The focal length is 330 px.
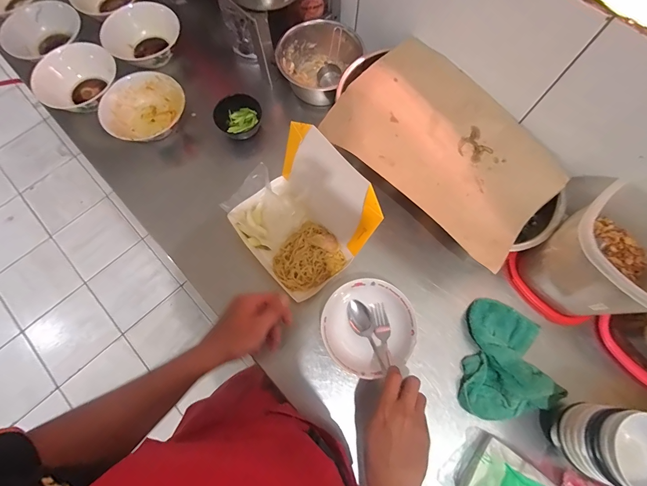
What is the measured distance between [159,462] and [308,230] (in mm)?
386

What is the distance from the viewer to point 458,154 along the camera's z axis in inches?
21.08

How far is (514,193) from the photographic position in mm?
530

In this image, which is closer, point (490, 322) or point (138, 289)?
point (490, 322)

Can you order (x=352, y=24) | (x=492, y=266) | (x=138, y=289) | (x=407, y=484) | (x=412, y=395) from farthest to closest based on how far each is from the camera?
(x=138, y=289) > (x=352, y=24) > (x=492, y=266) > (x=412, y=395) > (x=407, y=484)

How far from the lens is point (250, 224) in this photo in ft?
1.90

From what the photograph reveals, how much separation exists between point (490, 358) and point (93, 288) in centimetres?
158.4

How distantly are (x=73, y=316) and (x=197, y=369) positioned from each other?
1.37 m

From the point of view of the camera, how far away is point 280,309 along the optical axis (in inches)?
17.38

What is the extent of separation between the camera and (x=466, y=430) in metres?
0.50

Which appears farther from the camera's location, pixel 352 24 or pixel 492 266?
pixel 352 24

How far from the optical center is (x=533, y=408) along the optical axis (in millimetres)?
496

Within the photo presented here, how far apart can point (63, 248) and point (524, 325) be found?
1846 mm

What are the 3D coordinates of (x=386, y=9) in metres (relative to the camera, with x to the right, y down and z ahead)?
(0.122, -0.452, 0.631)

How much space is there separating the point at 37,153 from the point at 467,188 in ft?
6.90

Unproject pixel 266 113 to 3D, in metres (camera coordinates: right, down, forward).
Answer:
(-0.135, -0.304, 0.765)

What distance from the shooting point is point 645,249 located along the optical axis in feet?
1.65

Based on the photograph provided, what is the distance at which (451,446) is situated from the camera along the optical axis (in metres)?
0.49

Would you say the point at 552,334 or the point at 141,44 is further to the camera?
the point at 141,44

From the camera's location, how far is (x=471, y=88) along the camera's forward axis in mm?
565

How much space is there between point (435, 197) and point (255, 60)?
501 millimetres

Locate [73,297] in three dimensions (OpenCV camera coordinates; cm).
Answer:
(-110.1, 23.9, 143.1)

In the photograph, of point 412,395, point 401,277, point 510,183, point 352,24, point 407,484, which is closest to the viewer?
point 407,484
